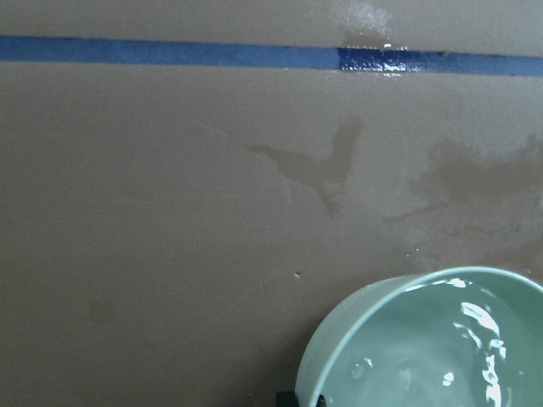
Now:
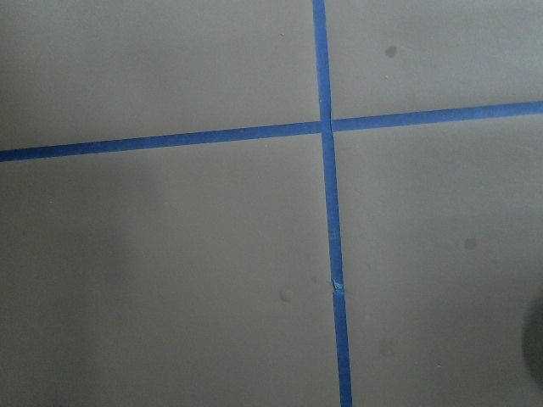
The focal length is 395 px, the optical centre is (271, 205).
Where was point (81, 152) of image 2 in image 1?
out of view
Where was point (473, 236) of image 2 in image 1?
[107, 297]
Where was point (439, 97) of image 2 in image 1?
[38, 11]
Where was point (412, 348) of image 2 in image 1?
out of view
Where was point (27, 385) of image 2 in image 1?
out of view
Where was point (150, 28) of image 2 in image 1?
out of view
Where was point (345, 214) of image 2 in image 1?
out of view
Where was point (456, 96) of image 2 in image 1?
[73, 13]
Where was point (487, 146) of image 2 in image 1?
[137, 119]
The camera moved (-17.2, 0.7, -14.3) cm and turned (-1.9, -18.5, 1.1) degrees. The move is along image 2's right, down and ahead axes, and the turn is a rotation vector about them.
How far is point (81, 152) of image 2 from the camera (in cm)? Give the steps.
Match in image 1: out of view, so can't triangulate
Depth by eye ≈ 34.4 cm
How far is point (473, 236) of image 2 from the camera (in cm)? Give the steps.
Match in image 1: (107, 297)
Lens distortion: small
With the camera's turn undone = (107, 297) rotated by (1.9, 18.5, -1.1) degrees = (245, 279)
Shift in x = 245 - 473 = -228 px
Pixels from centre = 245 - 271 = -26 px
Depth = (focal length × move right - pixels from centre × move ahead) / shift = (395 × (-17.2) - (-26) × (-14.3)) / (-228) = (-6794 - 371.8) / (-228) = -7165.8 / (-228) = 31.4 cm
